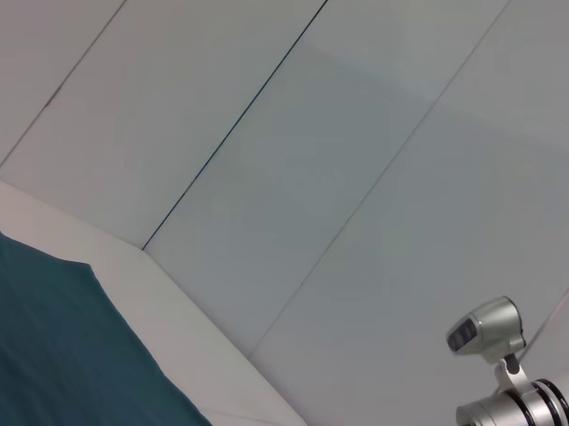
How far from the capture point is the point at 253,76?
1224 millimetres

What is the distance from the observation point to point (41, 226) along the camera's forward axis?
2.960 ft

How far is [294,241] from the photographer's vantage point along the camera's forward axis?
3.590 feet

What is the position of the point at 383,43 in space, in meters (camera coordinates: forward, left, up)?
(1.139, -0.197, 0.338)

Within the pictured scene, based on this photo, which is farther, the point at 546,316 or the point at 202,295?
the point at 202,295

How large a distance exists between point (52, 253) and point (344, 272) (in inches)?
19.22

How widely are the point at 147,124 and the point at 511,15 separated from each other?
2.295 ft

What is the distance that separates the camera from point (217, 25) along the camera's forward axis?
1115 mm

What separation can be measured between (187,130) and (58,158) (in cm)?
26.6

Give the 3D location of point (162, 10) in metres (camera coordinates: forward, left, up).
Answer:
(1.027, 0.218, 0.363)

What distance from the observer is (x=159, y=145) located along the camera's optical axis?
45.47 inches

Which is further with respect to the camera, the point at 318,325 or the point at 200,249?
the point at 200,249

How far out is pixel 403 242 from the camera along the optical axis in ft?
3.241

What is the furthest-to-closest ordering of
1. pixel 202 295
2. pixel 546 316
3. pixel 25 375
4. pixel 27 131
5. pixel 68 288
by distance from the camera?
pixel 202 295 > pixel 27 131 > pixel 546 316 > pixel 68 288 > pixel 25 375

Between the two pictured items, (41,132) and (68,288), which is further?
(41,132)

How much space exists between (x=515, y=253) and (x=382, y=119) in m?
0.354

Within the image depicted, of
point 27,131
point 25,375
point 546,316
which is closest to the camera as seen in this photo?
point 25,375

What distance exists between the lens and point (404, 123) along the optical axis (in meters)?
1.064

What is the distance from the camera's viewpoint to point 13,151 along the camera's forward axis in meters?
0.971

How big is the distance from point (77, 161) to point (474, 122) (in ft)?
2.347

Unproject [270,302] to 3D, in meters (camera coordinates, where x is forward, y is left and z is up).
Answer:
(1.072, 0.026, -0.169)

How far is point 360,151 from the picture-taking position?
108.9 centimetres

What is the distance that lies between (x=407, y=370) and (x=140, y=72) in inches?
27.67
